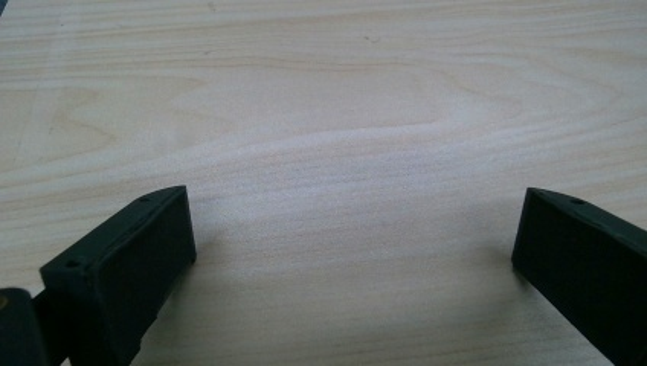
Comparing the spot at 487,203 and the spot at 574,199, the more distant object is the spot at 487,203.
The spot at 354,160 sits 4.3 in from the camera.
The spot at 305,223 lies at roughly 4.0 in from the camera.
